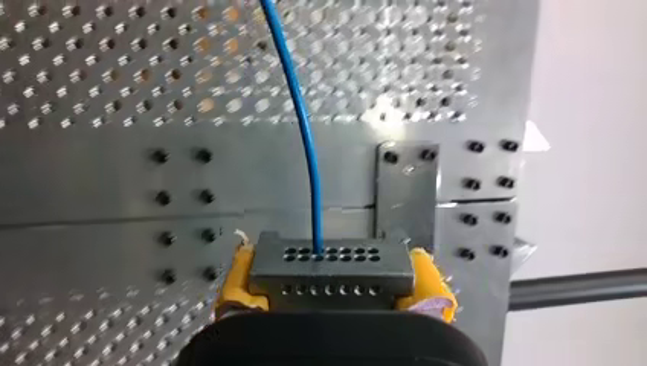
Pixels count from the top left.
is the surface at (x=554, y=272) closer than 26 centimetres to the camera no
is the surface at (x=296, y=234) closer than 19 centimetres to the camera no
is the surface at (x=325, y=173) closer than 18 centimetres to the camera no
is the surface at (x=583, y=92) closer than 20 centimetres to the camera no
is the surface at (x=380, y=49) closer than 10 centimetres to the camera no
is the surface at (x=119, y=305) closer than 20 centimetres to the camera no
